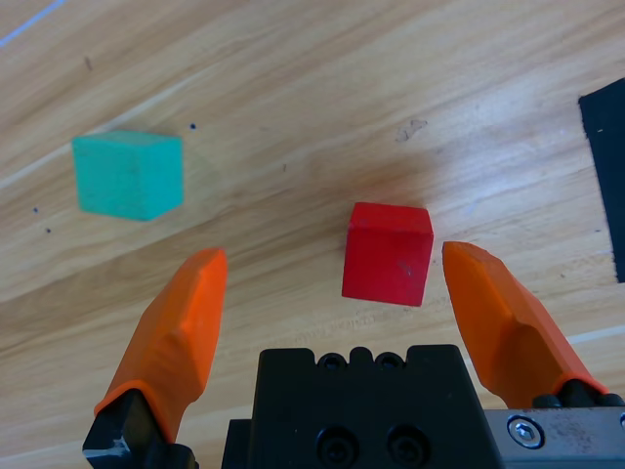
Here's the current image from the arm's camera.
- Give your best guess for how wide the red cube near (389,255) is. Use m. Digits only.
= 0.040
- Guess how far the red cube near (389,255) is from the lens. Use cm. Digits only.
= 18.3
